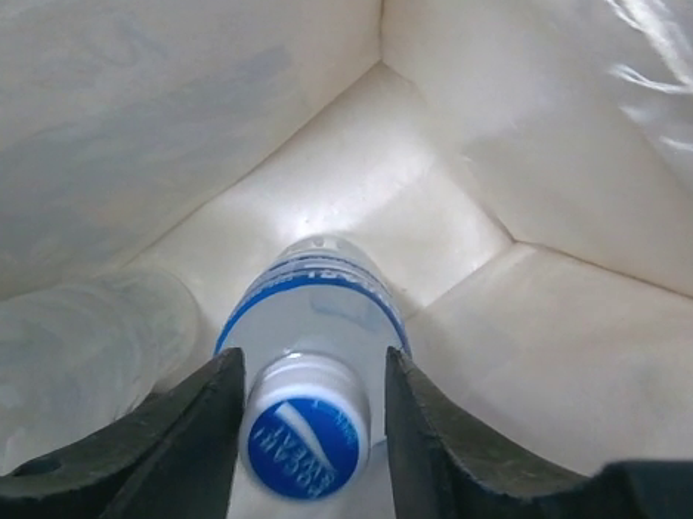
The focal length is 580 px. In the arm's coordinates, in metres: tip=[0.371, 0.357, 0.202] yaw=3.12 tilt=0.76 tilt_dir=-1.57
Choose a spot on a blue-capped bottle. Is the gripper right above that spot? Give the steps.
Blue-capped bottle: at (316, 323)
Going straight down, the gripper lands at: (312, 362)
Offset right in the image ≈ 0.001 m
Offset up in the image ≈ 0.009 m
Image right, in the arm's axes = (cos(yaw), sin(yaw)) = (cos(3.12), sin(3.12)) = (-1.000, 0.022)
Image up, in the arm's axes = (-sin(yaw), cos(yaw)) = (-0.022, -1.000)
Move = offset right × image right + offset up × image up = 0.001 × (-1.000, 0.022) + 0.009 × (-0.022, -1.000) = (-0.001, -0.009) m
Goal = tip + move = (0.371, 0.357) + (-0.001, -0.009) = (0.370, 0.348) m
Distance to move = √((-0.001)² + (-0.009)²) = 0.009 m
Lined up (within 0.02 m)? 0.009 < 0.02, so yes
